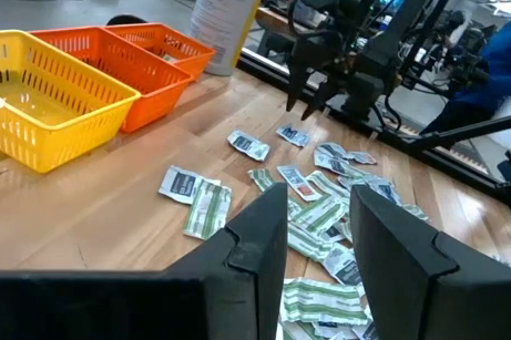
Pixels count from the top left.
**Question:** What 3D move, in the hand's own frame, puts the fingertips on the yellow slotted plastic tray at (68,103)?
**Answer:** 24.5 centimeters to the left, then 3.3 centimeters down, then 27.4 centimeters forward

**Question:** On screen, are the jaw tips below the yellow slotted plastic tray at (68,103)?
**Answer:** Yes

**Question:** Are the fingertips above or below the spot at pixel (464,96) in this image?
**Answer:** Below

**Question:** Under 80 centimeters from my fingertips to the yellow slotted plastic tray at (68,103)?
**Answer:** Yes

